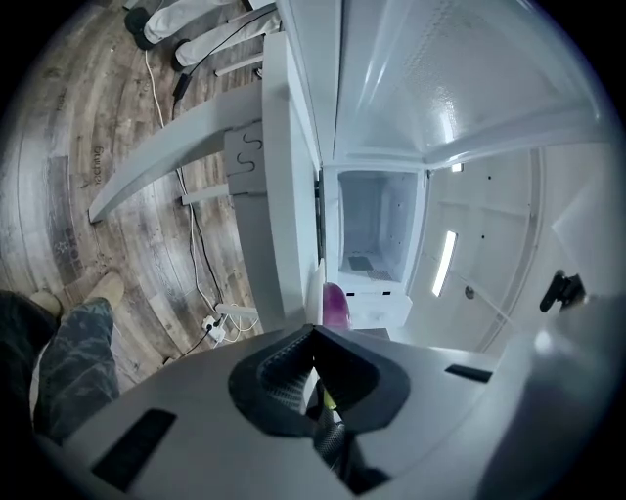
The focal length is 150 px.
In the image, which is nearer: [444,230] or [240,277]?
[240,277]

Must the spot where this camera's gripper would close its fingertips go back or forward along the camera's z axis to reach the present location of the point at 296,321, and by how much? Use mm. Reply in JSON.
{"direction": "forward", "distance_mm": 34}

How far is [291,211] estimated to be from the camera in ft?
0.36

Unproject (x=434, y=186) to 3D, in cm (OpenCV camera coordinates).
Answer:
(335.6, -178.3, 320.9)

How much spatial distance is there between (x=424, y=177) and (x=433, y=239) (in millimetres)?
4403

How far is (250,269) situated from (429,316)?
14.505ft

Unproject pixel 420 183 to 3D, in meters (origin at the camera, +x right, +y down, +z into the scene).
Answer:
(0.228, -0.144, 0.260)

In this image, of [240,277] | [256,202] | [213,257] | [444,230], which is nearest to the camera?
[256,202]

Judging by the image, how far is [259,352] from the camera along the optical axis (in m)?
0.07

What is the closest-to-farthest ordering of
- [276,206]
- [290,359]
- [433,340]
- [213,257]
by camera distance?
1. [290,359]
2. [276,206]
3. [213,257]
4. [433,340]

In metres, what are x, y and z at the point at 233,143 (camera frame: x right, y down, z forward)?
(-0.077, -0.103, 0.112)

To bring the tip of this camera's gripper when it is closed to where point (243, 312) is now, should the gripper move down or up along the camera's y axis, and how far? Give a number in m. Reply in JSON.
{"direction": "down", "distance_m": 0.319}

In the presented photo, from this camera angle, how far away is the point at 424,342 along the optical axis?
243.6cm

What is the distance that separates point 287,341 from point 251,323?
4.194ft

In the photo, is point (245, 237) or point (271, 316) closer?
point (245, 237)

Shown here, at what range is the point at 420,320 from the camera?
116.41 inches

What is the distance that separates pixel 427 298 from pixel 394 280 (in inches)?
165.80

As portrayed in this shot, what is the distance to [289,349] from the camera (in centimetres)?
7.6

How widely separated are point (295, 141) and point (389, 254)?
46.2 centimetres

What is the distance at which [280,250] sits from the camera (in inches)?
4.71

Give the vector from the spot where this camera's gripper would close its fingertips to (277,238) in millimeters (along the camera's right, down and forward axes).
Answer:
(-38, -62, 7)

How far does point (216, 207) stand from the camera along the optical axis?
2.754 feet

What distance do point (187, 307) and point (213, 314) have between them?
0.666 feet

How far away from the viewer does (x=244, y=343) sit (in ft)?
0.24

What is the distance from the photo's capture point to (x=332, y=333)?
0.295ft

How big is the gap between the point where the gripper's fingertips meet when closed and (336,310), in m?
0.07

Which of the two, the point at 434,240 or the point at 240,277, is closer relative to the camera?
the point at 240,277
